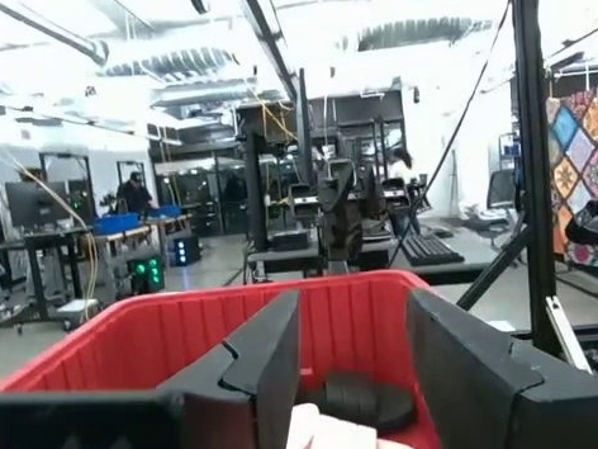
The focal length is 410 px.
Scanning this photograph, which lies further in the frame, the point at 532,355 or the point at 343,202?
the point at 343,202

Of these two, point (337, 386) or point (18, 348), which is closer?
point (337, 386)

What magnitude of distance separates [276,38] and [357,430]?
10.431 feet

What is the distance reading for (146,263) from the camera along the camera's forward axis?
4.783 m

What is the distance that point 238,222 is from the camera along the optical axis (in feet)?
19.660

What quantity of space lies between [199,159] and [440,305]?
6.119 meters

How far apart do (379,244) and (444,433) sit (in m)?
1.177

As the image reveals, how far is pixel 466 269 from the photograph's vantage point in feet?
3.776

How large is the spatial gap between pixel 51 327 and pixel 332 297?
4098mm

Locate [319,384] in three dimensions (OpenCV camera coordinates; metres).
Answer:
(0.031, 0.234, 0.595)

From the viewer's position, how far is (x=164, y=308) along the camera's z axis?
60.4 centimetres

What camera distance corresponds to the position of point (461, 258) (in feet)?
3.870

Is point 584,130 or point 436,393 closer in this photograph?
point 436,393

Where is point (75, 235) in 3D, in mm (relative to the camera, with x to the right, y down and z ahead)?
(-2173, 106, 4030)

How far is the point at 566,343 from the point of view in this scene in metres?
0.660

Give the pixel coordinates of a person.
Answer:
(136, 189)

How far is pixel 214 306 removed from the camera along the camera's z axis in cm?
60.3

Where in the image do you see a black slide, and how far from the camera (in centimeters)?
[365,397], 53.4 centimeters

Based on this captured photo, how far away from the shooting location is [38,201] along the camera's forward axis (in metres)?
3.838
